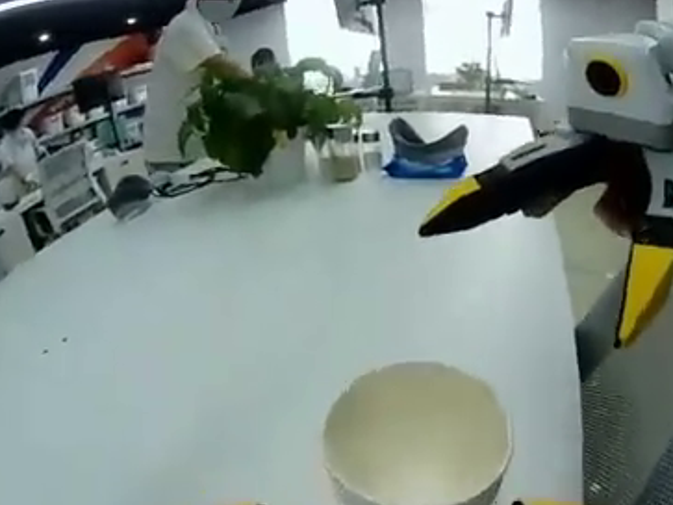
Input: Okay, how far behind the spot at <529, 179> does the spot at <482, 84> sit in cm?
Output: 348.3
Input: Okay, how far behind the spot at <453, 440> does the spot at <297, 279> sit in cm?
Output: 34.6
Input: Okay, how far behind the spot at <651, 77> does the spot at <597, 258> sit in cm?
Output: 186.6
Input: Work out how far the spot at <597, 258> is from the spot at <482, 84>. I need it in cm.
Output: 249.2
